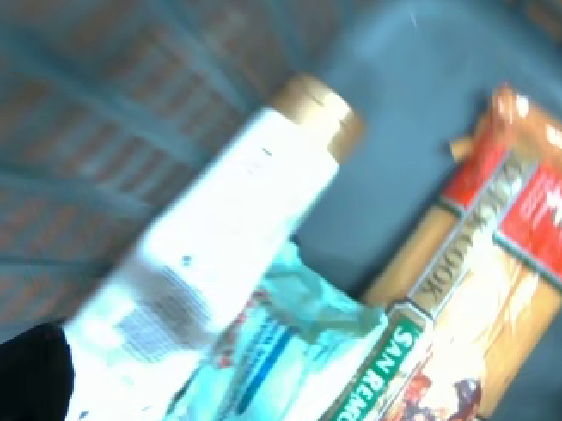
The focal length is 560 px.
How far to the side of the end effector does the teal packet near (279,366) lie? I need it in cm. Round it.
left 4
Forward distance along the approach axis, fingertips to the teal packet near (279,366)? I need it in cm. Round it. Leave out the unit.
12
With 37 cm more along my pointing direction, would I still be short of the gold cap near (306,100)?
Nope.
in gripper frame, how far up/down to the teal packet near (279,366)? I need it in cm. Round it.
down 13
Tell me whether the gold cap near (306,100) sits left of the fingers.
Yep.
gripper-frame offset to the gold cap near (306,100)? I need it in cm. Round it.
left 3 / down 3 / forward 21
